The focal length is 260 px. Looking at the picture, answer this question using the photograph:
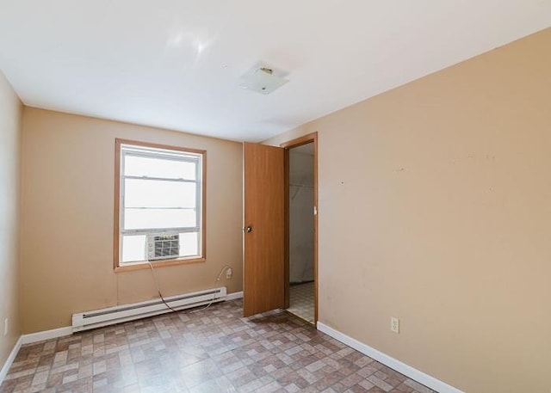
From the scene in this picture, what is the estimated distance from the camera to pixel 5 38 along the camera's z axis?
1575 millimetres

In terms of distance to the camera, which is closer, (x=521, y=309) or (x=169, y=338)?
(x=521, y=309)

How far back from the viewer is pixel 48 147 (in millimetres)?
2719

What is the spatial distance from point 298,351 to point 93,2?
9.26 feet

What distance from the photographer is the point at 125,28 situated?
149cm

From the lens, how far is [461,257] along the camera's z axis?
1790 mm

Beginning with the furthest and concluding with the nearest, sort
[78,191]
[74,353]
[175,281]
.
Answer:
1. [175,281]
2. [78,191]
3. [74,353]

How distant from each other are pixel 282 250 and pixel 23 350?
8.89ft

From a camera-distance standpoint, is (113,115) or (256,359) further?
(113,115)

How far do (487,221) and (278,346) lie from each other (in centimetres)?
198

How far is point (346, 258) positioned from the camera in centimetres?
259

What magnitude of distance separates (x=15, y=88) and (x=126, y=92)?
883 mm

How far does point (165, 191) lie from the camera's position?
11.4ft

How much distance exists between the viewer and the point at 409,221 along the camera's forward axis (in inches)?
82.2

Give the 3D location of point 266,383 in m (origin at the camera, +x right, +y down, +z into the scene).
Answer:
(-0.07, 1.38, 1.95)

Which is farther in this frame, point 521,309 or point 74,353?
point 74,353

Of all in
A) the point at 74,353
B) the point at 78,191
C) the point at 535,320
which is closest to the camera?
the point at 535,320

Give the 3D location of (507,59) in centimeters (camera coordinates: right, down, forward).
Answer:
(141, -83, 161)

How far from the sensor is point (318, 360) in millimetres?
2246

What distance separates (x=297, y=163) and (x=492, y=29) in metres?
3.20

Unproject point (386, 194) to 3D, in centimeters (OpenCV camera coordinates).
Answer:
(95, -1, 225)

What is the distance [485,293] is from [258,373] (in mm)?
1695

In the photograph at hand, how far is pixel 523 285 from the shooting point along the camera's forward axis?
153 centimetres
